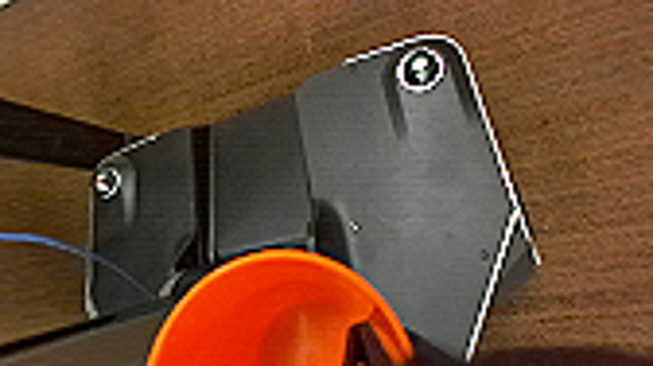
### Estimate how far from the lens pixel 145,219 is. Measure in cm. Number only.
57.3

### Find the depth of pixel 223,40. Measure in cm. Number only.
78.0

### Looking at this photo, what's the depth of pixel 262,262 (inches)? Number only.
4.6

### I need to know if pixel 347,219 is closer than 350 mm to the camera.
Nope.

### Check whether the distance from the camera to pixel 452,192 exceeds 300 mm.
Yep.

